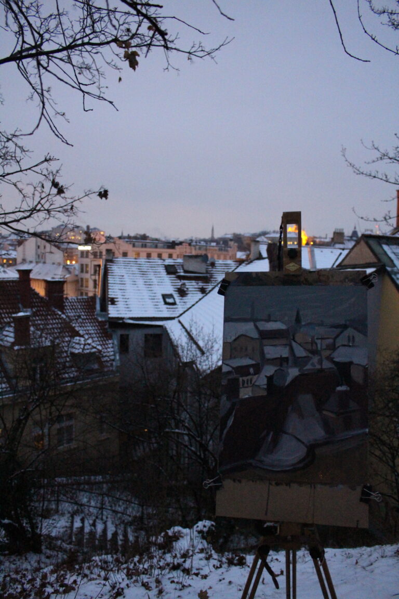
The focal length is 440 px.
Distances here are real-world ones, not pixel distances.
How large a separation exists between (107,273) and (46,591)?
1724cm

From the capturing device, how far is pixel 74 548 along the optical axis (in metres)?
8.87

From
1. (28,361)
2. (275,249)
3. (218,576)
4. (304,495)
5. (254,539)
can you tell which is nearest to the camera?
(304,495)

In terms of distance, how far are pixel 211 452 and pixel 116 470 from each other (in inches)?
164

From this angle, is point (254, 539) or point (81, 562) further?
point (254, 539)

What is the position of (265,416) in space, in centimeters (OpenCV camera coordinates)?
(47, 84, 317)

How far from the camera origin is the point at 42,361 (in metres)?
12.3

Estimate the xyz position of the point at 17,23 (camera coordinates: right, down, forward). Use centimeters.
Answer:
(-124, -188, 302)

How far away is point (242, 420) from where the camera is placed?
3191mm

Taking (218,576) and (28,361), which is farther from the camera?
(28,361)

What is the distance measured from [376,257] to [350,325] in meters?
7.66

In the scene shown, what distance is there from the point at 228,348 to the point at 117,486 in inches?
405

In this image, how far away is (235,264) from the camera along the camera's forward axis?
2595cm

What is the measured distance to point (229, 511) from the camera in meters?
3.19

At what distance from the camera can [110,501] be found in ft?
38.1

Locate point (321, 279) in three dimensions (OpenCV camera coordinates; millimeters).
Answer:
(899, -148, 3268)

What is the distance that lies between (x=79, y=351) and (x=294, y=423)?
1335 centimetres

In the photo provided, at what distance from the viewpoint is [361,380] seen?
10.3ft

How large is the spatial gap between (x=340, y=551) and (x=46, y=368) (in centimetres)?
850

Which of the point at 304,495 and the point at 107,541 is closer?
the point at 304,495

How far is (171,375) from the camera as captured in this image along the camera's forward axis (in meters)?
13.9

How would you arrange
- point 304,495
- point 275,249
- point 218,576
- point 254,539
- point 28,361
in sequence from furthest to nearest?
point 28,361, point 254,539, point 275,249, point 218,576, point 304,495

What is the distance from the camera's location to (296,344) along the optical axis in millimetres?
3207
